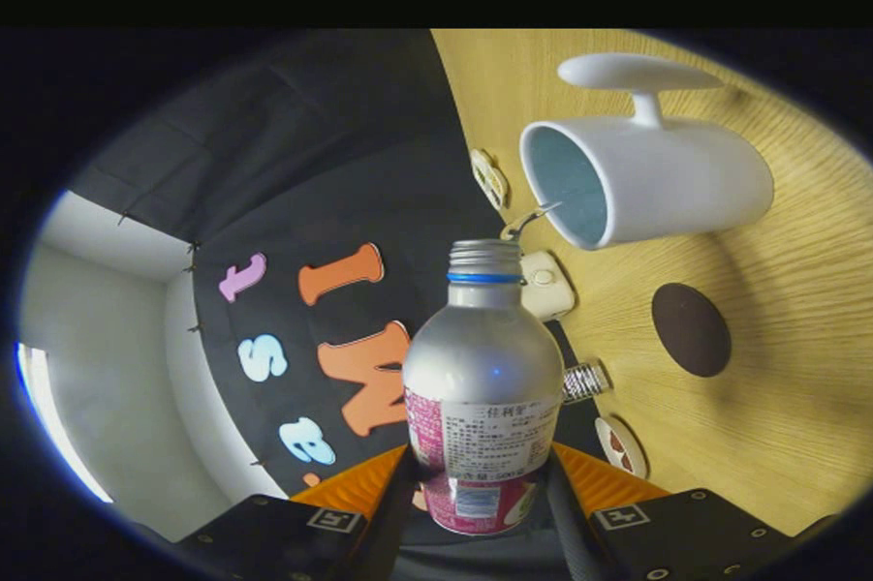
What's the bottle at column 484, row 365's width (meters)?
0.055 m
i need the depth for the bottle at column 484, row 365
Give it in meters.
0.097 m
